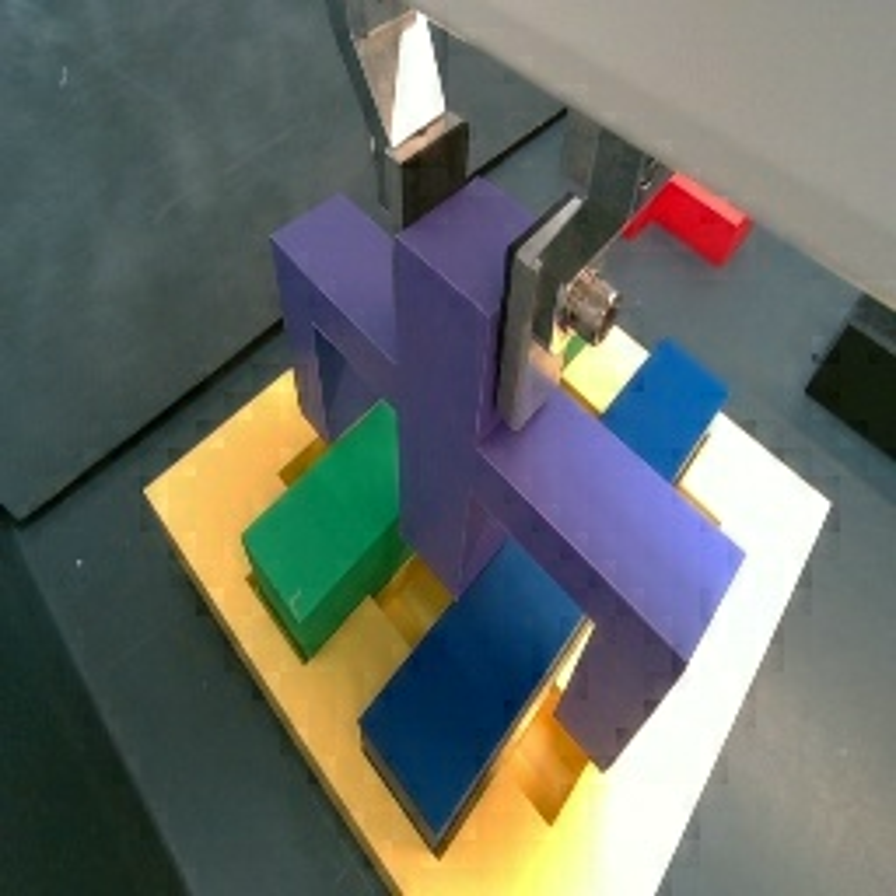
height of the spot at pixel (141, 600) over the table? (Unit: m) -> 0.000 metres
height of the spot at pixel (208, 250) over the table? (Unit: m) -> 0.045 metres
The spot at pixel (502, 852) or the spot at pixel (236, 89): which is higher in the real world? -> the spot at pixel (236, 89)
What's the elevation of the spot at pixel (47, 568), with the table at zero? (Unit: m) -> 0.000 metres
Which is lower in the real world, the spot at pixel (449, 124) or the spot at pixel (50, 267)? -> the spot at pixel (50, 267)
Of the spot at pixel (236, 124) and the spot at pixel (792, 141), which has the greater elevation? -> the spot at pixel (792, 141)
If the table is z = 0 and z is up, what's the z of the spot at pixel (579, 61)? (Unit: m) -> 0.230 metres
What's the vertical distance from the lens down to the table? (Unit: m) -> 0.263 metres
